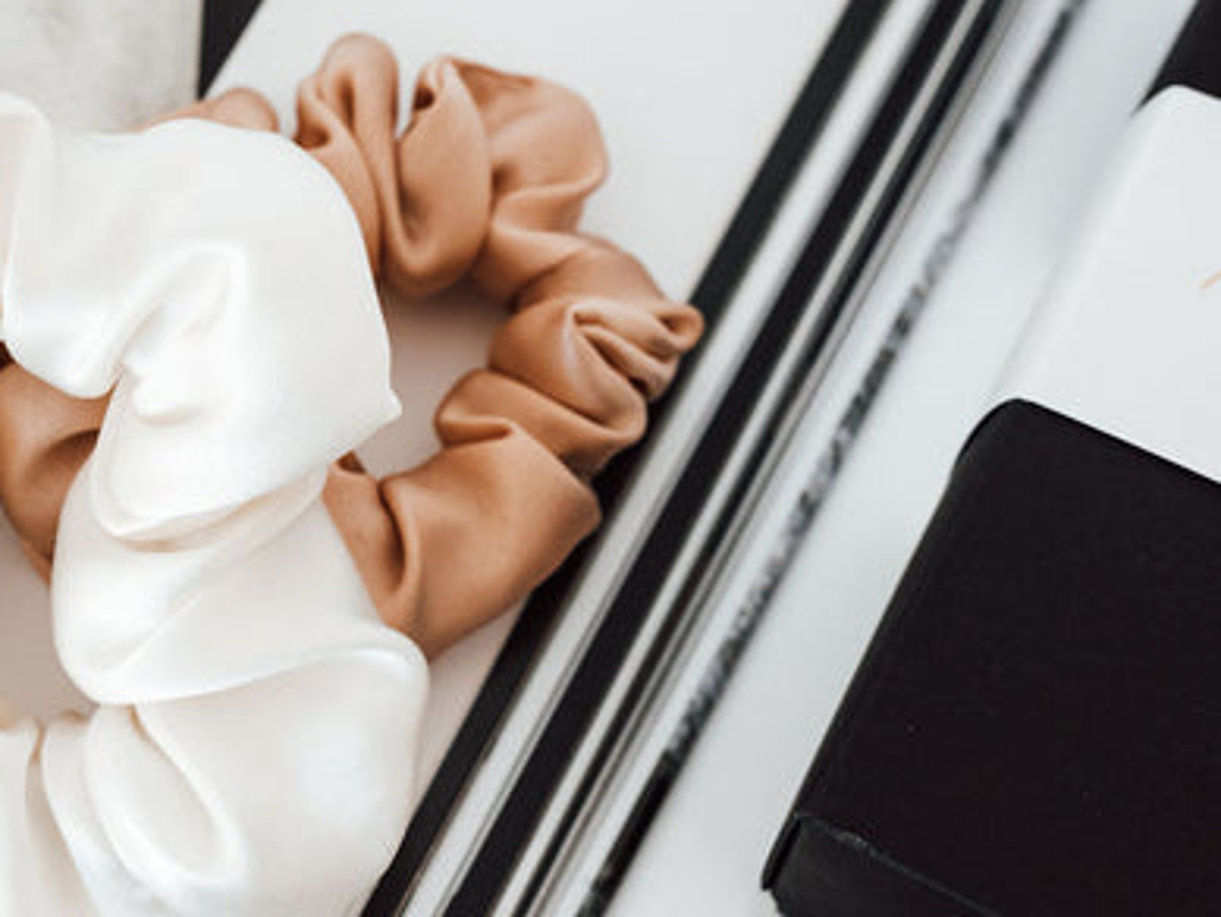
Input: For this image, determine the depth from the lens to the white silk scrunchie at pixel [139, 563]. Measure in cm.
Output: 36.0 centimeters
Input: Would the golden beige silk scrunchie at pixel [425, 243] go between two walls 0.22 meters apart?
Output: yes
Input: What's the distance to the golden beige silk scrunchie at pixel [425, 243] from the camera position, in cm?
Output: 39.3 centimeters
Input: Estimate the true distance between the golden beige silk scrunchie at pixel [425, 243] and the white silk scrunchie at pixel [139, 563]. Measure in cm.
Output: 6.5 centimeters
